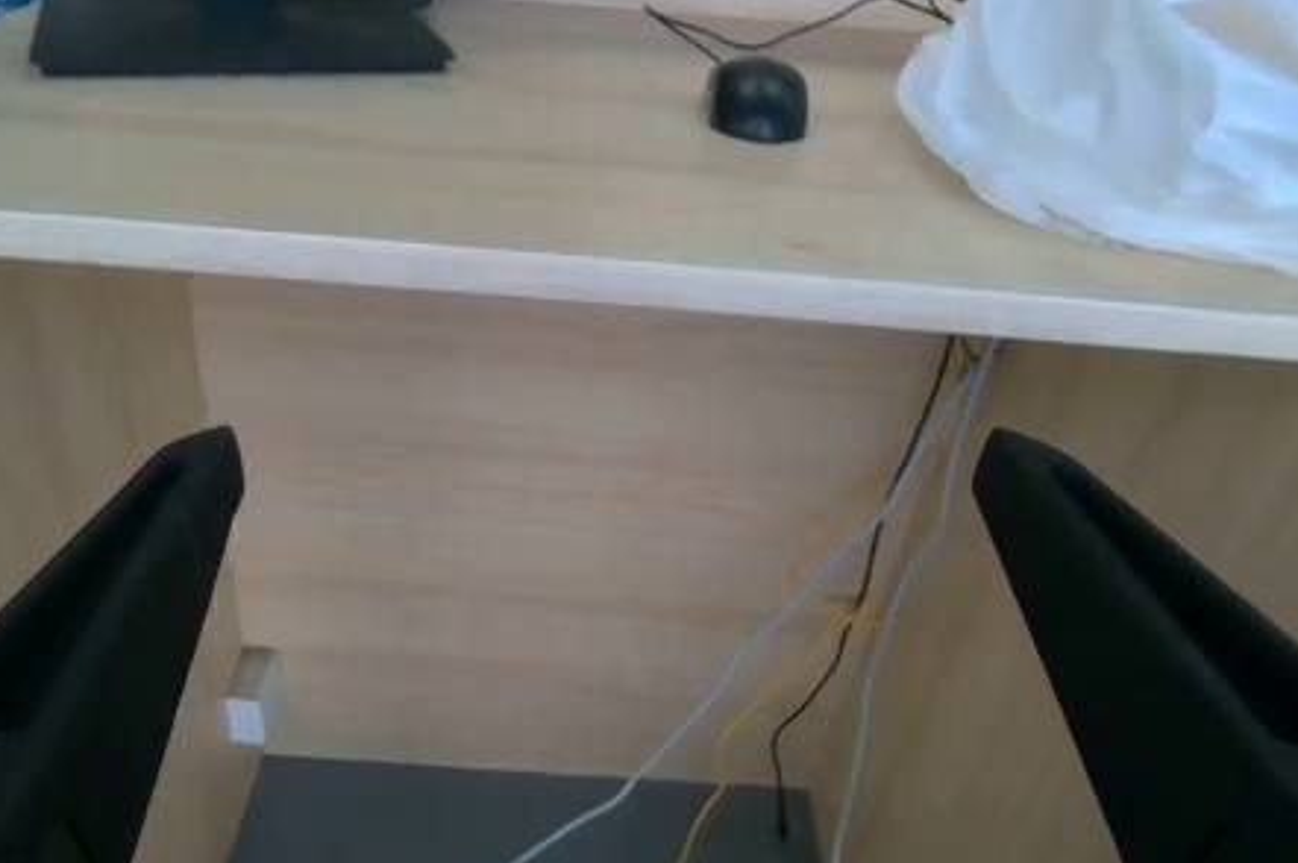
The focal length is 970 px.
Prompt: Can you tell whether the mouse is broader than 2cm?
1) No
2) Yes
Response: 2)

Prompt: Which is nearer to the camera, would you say: the bag or the mouse?
1) the bag
2) the mouse
Response: 1)

